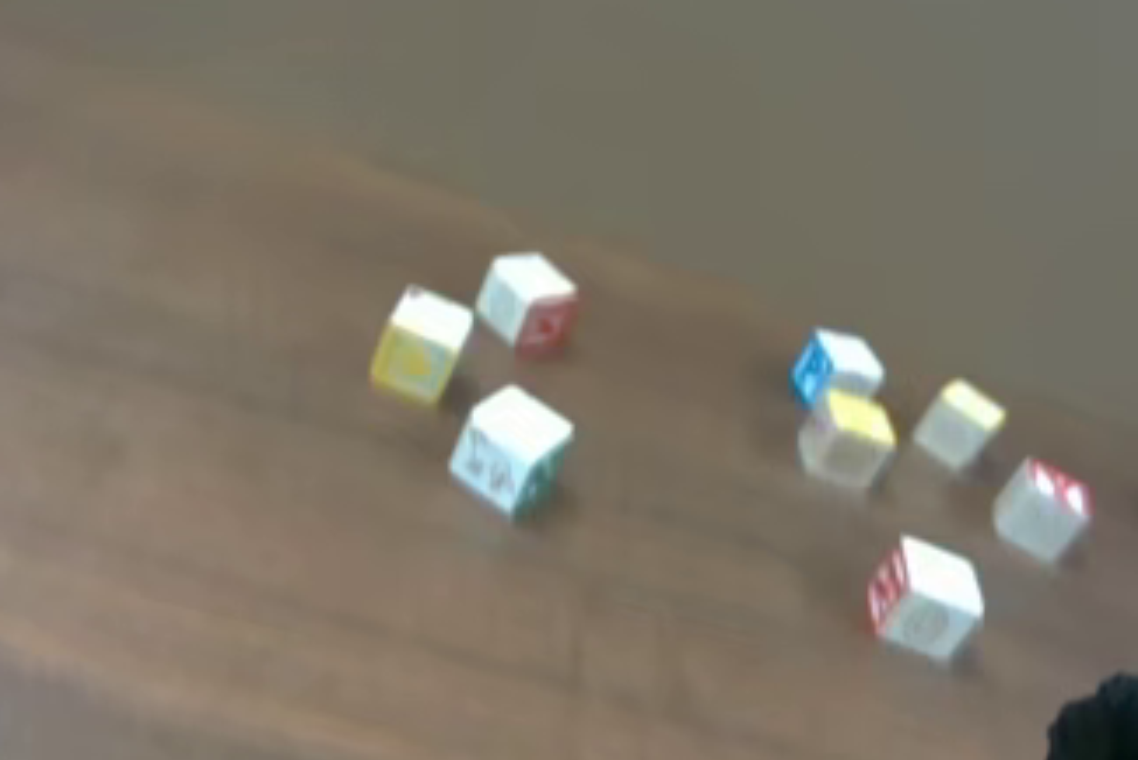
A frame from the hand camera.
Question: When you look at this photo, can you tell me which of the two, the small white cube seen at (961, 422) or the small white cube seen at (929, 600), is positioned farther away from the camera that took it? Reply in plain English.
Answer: Comparing the small white cube seen at (929, 600) and the small white cube seen at (961, 422), the more distant object is the small white cube seen at (961, 422).

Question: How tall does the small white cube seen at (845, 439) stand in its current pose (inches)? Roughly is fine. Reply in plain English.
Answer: The small white cube seen at (845, 439) rises 1 inch from the table.

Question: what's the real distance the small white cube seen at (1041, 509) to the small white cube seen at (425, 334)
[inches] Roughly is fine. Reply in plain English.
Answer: The Euclidean distance from the small white cube seen at (1041, 509) to the small white cube seen at (425, 334) measures 12 inches.

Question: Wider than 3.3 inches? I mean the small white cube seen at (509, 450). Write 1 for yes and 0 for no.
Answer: 0

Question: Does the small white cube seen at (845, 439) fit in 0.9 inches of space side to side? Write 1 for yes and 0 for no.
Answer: 0

